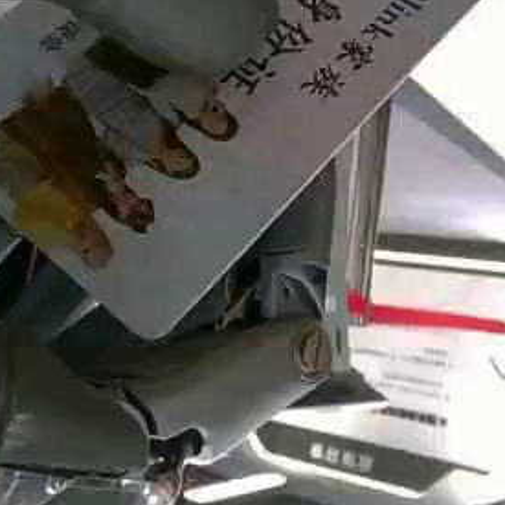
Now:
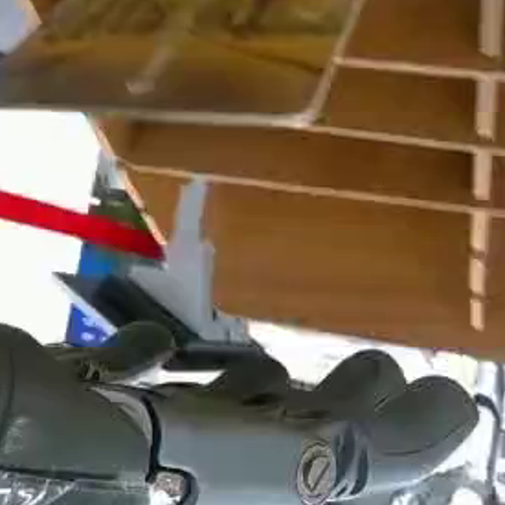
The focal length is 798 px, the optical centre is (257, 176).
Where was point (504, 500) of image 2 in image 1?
out of view
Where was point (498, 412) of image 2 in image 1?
out of view
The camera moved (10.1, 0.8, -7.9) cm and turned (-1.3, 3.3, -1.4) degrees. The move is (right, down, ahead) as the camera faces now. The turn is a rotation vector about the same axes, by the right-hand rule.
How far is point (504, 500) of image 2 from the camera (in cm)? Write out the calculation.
In image 1: out of view, so can't triangulate
Depth ≈ 212.1 cm
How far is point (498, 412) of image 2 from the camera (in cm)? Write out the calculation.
In image 1: out of view, so can't triangulate
Depth ≈ 218.4 cm
